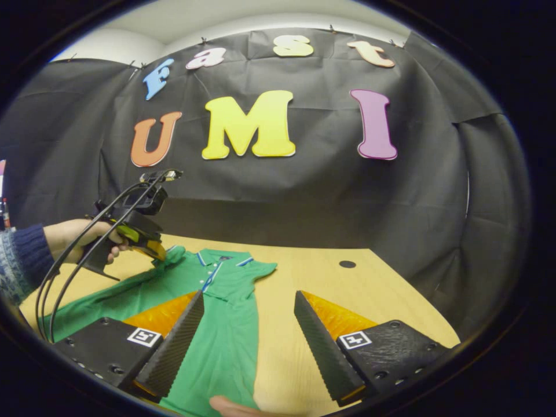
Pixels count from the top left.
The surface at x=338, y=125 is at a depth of 54.6 centimeters.
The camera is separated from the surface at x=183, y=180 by 64.7 centimeters.
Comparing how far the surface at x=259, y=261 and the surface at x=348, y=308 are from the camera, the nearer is the surface at x=348, y=308.
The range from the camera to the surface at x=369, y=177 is 56.4 centimeters.
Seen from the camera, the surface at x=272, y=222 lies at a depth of 64.8 centimeters.
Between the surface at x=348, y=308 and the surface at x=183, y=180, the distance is 71.4 centimeters.
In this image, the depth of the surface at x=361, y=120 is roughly 52.2 centimeters.
